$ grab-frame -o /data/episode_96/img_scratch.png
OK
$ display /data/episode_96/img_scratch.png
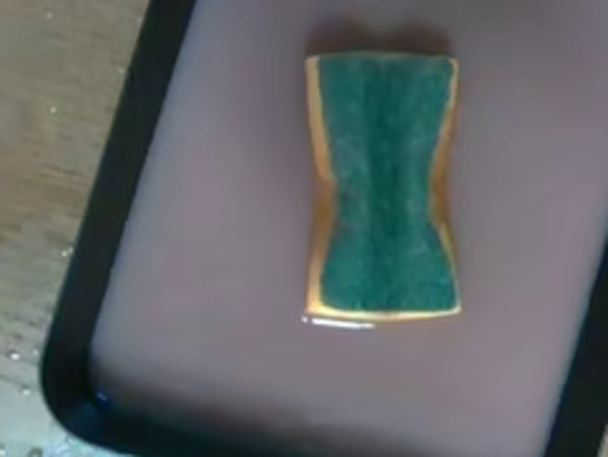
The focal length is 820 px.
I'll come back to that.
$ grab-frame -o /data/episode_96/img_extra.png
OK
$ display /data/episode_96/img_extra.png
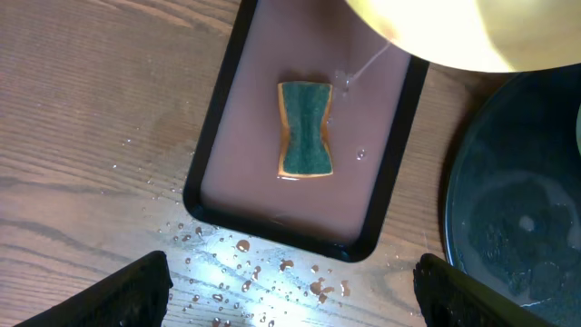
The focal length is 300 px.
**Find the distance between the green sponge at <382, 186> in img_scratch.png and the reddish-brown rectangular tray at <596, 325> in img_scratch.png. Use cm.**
Around 10.1 cm.

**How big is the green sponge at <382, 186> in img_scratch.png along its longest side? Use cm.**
Around 9.4 cm.

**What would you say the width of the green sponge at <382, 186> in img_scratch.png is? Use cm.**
Around 4.6 cm.

